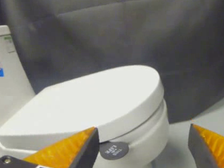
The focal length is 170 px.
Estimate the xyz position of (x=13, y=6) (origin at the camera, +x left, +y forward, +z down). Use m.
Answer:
(0.554, 0.742, -0.437)

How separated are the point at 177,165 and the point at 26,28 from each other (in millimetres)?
989

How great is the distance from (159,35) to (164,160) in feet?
1.993

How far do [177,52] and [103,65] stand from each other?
0.341m

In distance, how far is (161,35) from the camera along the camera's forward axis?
69.3 cm

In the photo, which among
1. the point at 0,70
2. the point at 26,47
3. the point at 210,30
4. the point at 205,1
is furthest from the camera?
the point at 26,47

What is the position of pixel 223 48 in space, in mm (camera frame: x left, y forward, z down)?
(-514, 680, -183)

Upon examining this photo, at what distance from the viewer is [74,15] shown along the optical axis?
2.359 feet

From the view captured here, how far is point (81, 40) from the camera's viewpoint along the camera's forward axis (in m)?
0.762

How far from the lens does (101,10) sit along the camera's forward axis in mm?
694

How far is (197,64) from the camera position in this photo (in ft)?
2.412

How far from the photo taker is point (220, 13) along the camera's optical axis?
0.605 metres

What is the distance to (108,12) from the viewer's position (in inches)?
27.28

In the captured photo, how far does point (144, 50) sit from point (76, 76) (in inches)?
13.84

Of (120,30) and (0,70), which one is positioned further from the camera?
(120,30)

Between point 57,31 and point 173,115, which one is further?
point 173,115

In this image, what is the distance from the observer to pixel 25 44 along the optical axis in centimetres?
81.9
